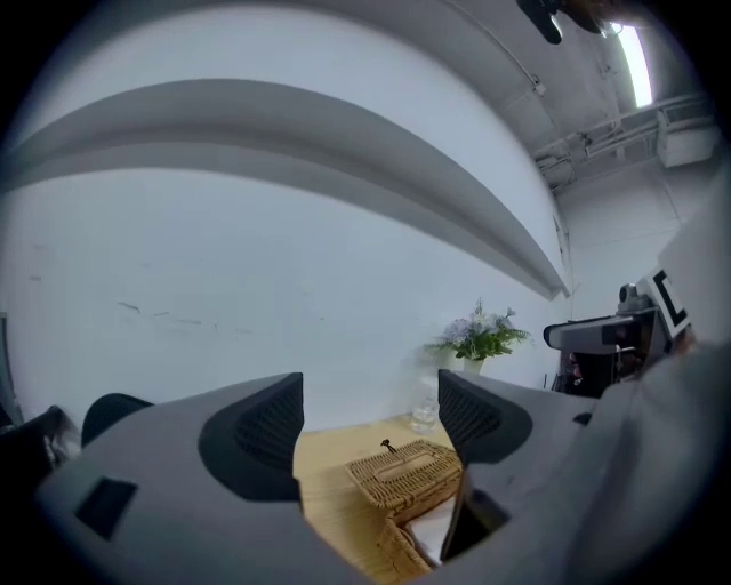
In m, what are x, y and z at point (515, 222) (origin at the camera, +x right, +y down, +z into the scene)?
(0.617, -0.287, 0.564)

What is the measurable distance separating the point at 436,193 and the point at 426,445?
745 mm

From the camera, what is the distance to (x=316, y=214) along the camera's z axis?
0.385 meters

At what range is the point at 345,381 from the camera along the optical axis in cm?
38.0

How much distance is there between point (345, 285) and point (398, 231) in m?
0.227

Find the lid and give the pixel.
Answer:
[404, 471]

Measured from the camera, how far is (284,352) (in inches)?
13.04

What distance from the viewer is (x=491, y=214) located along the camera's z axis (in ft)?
1.850

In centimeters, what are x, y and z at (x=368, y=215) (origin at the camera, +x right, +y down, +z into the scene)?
(0.0, -20.4, 44.3)

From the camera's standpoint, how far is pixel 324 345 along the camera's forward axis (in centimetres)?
36.9

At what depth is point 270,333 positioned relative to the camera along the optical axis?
323 mm

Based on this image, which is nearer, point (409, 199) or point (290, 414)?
point (290, 414)

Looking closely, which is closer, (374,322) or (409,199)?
(374,322)

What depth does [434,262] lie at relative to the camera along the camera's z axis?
0.534m

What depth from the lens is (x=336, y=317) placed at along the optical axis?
1.267 feet

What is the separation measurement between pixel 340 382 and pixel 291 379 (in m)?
0.345

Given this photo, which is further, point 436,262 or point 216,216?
point 436,262

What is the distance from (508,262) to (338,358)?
3.328 feet
